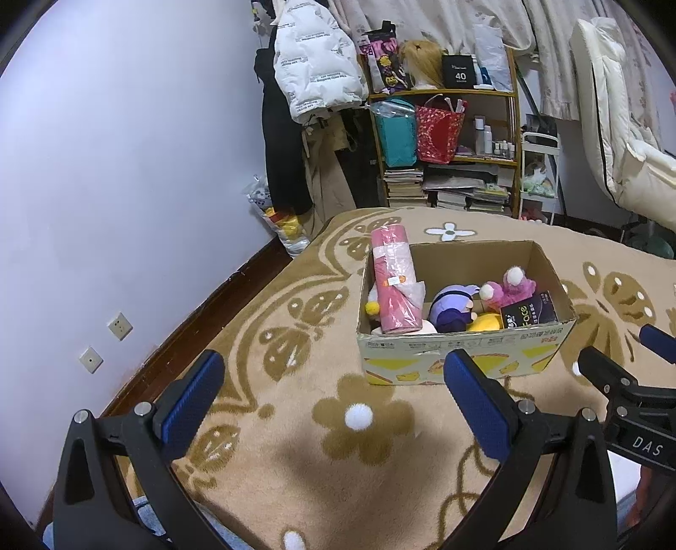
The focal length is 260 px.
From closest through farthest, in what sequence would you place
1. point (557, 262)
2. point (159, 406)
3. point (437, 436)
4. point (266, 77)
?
1. point (159, 406)
2. point (437, 436)
3. point (557, 262)
4. point (266, 77)

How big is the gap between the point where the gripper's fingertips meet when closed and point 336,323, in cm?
27.3

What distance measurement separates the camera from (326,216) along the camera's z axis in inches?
52.12

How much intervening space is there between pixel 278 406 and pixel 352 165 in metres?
1.188

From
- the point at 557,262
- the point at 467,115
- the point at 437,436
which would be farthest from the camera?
the point at 467,115

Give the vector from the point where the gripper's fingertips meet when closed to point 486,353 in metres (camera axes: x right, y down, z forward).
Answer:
(0.154, 0.044, 0.094)

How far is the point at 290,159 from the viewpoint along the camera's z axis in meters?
1.067

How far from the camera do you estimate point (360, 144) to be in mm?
1229

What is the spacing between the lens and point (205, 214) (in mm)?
1066

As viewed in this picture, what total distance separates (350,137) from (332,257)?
912 millimetres

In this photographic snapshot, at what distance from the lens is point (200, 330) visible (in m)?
1.104

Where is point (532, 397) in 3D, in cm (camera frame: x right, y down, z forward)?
(24.5, 15.0, 22.7)

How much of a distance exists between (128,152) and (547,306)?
124.6 centimetres

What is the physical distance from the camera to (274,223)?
1.258 m

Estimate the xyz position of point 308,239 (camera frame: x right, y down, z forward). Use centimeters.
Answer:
(-13.3, -19.2, 133.6)

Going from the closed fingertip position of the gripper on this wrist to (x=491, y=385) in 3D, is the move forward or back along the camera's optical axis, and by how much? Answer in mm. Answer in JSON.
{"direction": "back", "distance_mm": 58}

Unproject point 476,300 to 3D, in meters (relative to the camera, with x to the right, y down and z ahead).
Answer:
(0.222, 0.038, 0.363)

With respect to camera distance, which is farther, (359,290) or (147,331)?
(147,331)

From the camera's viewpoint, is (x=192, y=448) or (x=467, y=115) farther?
(x=467, y=115)

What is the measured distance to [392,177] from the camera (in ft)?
3.816

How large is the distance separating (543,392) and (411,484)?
19.9 cm

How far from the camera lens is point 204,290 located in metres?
1.138

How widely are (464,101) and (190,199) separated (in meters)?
1.237

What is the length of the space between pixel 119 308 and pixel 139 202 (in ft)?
1.402

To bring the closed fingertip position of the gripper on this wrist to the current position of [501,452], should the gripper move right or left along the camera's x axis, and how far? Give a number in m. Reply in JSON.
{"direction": "right", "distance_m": 0.050}

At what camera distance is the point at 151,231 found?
2.831 feet

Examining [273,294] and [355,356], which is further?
[273,294]
